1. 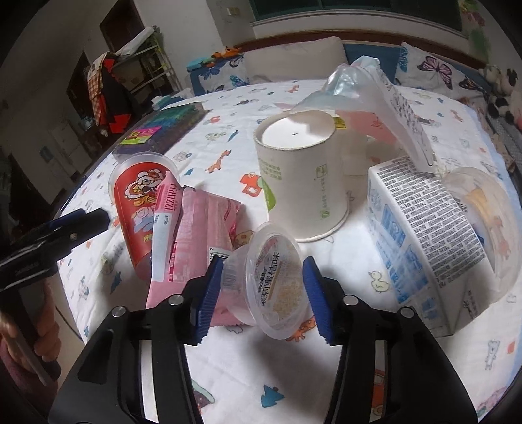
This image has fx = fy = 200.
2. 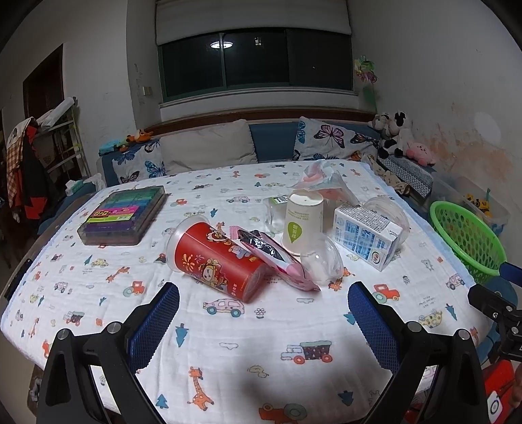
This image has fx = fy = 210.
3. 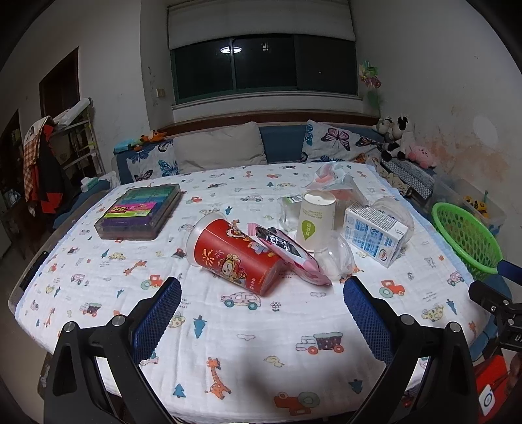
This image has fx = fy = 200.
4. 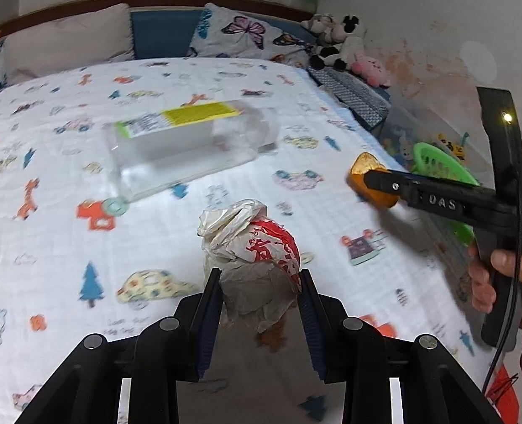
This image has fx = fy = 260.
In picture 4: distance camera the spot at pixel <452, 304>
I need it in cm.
19.0 cm
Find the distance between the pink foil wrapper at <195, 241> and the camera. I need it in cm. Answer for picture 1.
11.7 cm
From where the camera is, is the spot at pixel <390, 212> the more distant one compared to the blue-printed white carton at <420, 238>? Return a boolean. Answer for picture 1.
true
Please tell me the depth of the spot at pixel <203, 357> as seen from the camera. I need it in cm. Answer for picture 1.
11.7 cm
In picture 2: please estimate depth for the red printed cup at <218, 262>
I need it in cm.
23.5 cm
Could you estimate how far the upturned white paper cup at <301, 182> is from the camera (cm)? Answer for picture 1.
11.6 cm
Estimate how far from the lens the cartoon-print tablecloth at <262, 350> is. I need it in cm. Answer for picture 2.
19.2 cm
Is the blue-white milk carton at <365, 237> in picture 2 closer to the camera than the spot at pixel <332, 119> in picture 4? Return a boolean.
true
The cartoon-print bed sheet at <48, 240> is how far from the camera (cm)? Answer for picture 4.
14.5 cm
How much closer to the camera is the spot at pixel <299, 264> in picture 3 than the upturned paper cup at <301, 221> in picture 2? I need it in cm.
6.4 cm
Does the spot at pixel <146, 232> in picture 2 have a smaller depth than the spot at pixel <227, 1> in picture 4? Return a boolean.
true
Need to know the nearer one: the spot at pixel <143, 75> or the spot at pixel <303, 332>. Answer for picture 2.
the spot at pixel <303, 332>
